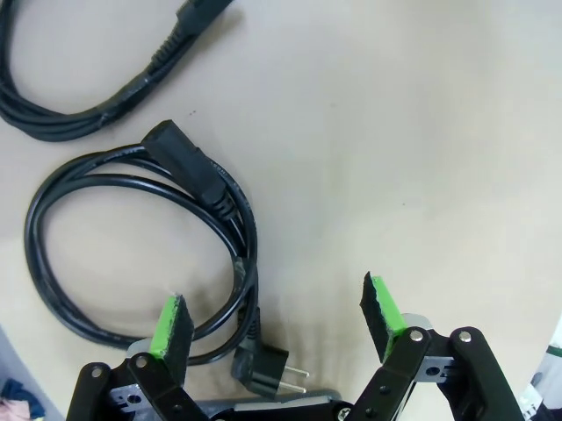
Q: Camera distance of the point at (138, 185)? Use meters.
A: 0.15 m
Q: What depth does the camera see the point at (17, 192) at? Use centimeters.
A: 16 cm
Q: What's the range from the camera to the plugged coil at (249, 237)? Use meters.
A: 0.17 m
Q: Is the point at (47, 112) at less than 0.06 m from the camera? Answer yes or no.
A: No
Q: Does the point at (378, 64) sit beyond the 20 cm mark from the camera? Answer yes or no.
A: No
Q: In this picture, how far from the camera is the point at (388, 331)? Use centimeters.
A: 10 cm
